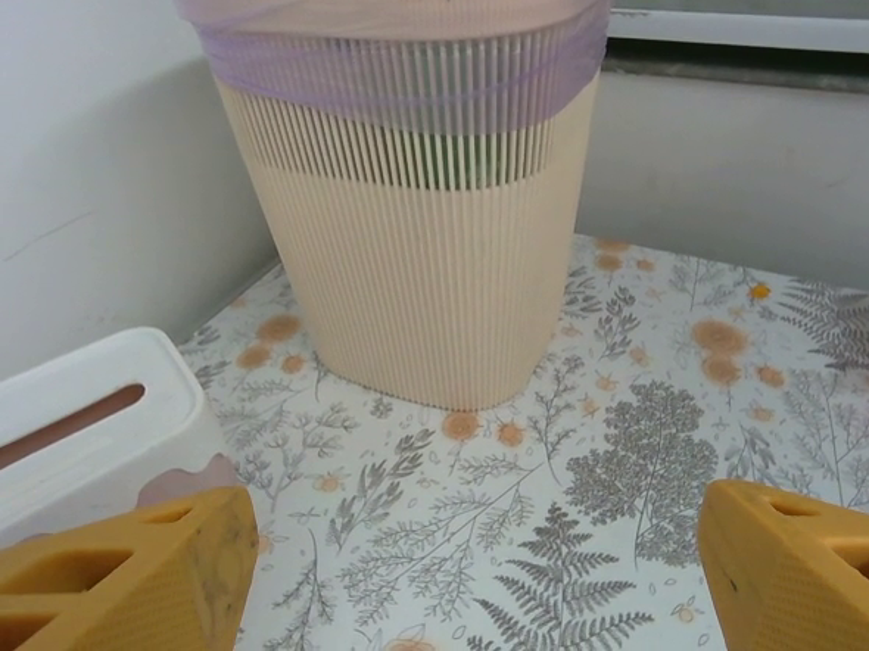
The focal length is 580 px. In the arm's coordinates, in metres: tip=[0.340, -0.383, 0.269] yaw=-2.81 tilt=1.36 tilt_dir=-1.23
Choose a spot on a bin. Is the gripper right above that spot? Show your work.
Bin: at (427, 239)
Spot straight below the gripper: below the image
Gap right in the image ≈ -0.032 m
Gap up in the image ≈ 0.239 m
Image right, in the arm's axes = (cos(yaw), sin(yaw)) = (cos(-2.81), sin(-2.81)) = (-0.946, -0.326)
Image up, in the arm's axes = (-sin(yaw), cos(yaw)) = (0.326, -0.946)
Move = gap right * image right + gap up * image up = -0.032 * (-0.946, -0.326) + 0.239 * (0.326, -0.946) = (0.108, -0.216) m
Goal = tip + move = (0.340, -0.383) + (0.108, -0.216) = (0.448, -0.599) m
Length of the move = sqrt(0.108^2 + (-0.216)^2) = 0.241 m
Lined up (within 0.02 m)? 0.241 >= 0.02, so no
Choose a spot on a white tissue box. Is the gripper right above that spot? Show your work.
White tissue box: at (89, 430)
Spot straight below the gripper: below the image
Gap right in the image ≈ -0.242 m
Gap up in the image ≈ 0.171 m
Image right, in the arm's axes = (cos(yaw), sin(yaw)) = (cos(-2.81), sin(-2.81)) = (-0.946, -0.326)
Image up, in the arm's axes = (-sin(yaw), cos(yaw)) = (0.326, -0.946)
Move = gap right * image right + gap up * image up = -0.242 * (-0.946, -0.326) + 0.171 * (0.326, -0.946) = (0.285, -0.083) m
Goal = tip + move = (0.340, -0.383) + (0.285, -0.083) = (0.625, -0.466) m
Length of the move = sqrt(0.285^2 + (-0.083)^2) = 0.297 m
Lined up (within 0.02 m)? 0.297 >= 0.02, so no
